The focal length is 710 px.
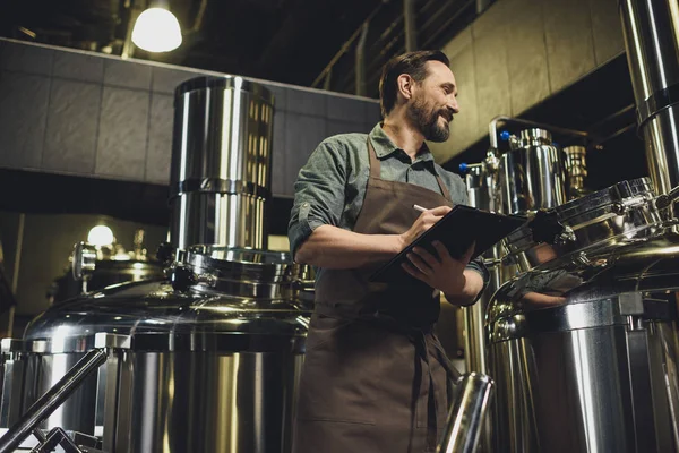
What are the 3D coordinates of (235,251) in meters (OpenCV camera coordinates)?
(-0.53, 0.13, 3.62)

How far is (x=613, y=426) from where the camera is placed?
5.75ft

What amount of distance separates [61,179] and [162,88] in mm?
1124

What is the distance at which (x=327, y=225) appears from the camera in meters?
1.62

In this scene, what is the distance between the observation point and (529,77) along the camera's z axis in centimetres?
490

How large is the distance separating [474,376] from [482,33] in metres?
4.94

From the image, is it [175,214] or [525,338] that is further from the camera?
[175,214]

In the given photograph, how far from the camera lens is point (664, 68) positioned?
277cm

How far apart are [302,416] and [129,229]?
6.45m

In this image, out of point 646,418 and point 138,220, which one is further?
point 138,220

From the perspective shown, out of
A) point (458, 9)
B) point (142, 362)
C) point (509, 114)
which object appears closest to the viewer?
point (142, 362)

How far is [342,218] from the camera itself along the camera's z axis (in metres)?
1.81

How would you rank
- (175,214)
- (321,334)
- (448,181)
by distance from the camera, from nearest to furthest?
(321,334) → (448,181) → (175,214)

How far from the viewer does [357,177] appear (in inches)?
70.9

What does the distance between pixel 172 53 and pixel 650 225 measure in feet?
23.6

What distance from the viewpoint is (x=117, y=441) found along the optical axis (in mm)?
2760

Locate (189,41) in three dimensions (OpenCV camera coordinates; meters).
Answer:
(-1.66, -2.05, 7.91)

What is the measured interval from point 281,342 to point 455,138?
10.6ft

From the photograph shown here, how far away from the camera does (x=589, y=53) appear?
4332 millimetres

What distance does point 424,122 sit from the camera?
6.38 ft

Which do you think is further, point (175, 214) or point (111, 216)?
point (111, 216)

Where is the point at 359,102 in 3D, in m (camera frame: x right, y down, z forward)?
(0.19, -1.17, 6.74)

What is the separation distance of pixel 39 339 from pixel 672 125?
282 cm
